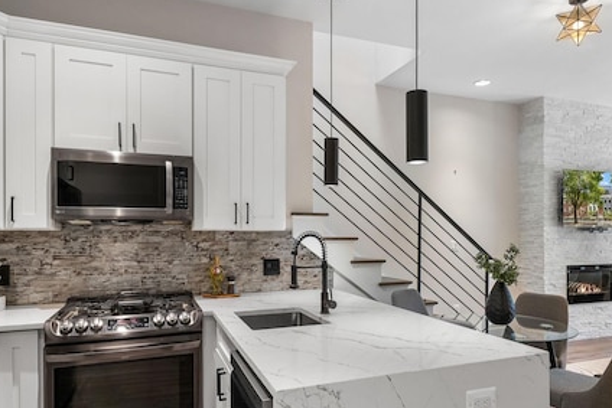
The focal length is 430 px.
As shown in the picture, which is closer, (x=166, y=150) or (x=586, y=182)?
(x=166, y=150)

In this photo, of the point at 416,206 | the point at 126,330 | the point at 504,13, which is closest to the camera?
the point at 126,330

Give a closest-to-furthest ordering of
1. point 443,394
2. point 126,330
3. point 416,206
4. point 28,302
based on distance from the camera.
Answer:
point 443,394, point 126,330, point 28,302, point 416,206

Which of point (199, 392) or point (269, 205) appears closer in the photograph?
point (199, 392)

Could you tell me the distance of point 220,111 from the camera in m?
3.02

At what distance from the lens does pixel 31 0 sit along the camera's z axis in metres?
2.98

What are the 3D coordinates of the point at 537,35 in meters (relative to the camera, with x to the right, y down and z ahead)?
(2.01, -1.45, 3.76)

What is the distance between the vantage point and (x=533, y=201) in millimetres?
5492

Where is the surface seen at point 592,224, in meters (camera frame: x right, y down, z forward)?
(3.68, 0.26, 5.40)

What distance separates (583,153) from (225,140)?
4.90 meters

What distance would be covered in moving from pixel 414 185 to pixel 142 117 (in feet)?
10.4

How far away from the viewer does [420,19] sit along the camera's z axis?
352 cm

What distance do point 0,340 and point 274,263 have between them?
1733 mm

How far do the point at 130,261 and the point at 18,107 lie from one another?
1.13 m

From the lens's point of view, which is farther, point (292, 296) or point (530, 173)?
point (530, 173)

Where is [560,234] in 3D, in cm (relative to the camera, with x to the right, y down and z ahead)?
(328, 39, 540)

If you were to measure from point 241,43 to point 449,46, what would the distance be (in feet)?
6.30

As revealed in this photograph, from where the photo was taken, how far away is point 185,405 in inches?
96.3

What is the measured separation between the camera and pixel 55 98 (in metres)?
2.67

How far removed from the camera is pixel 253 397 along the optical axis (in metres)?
1.44

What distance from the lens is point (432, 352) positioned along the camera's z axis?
160 cm

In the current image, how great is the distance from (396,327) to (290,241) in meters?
1.52

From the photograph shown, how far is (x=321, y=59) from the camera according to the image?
478cm
